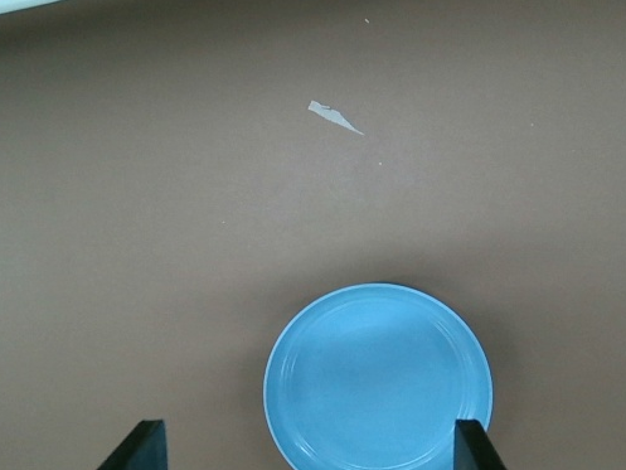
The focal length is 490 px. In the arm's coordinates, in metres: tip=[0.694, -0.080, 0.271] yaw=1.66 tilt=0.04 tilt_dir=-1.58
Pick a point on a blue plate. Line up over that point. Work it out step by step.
Blue plate: at (373, 372)
Spot straight below the gripper: (343, 293)
Error right in the image ~ 0.025 m
Error up in the image ~ -0.075 m
Image right, in the arm's axes = (cos(yaw), sin(yaw)) = (cos(1.66), sin(1.66)) = (-0.089, 0.996)
Image up, in the arm's axes = (-sin(yaw), cos(yaw)) = (-0.996, -0.089)
Move = error right * image right + error up * image up = 0.025 * (-0.089, 0.996) + (-0.075) * (-0.996, -0.089) = (0.072, 0.032) m
New position = tip + move = (0.694, -0.080) + (0.072, 0.032) = (0.766, -0.048) m
Distance to move = sqrt(0.072**2 + 0.032**2) = 0.079 m
Lined up already (within 0.02 m)? 0.079 >= 0.02, so no
